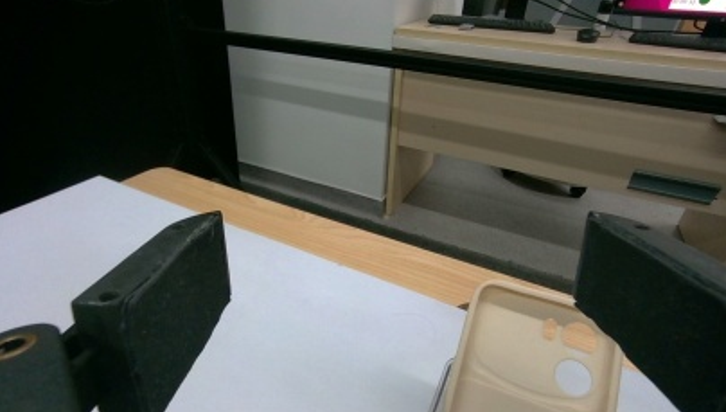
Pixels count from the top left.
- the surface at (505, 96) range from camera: 1.2m
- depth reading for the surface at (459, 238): 1.6m
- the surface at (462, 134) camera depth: 1.4m
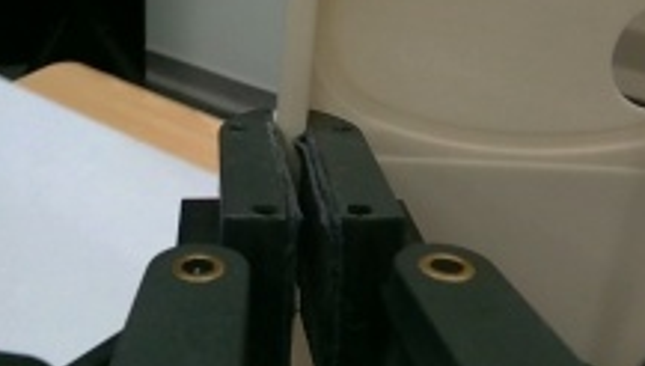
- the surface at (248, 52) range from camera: 1.7m
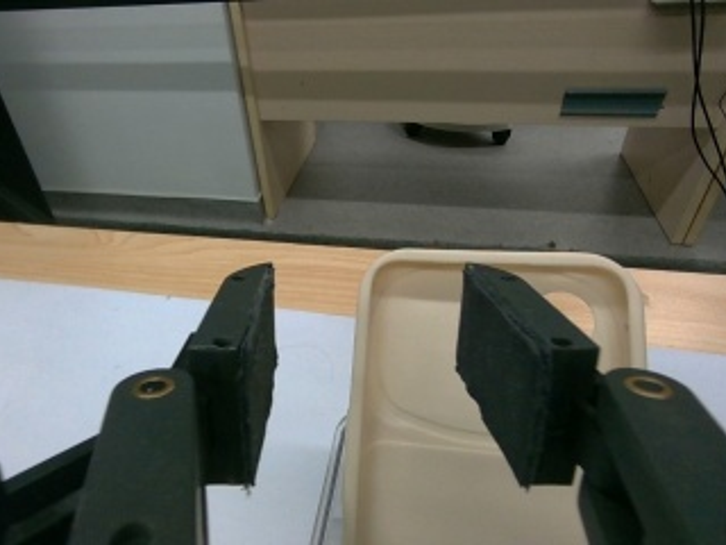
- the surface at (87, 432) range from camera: 0.2m
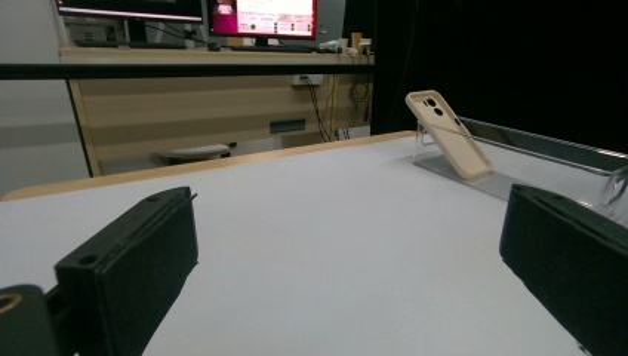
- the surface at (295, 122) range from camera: 1.7m
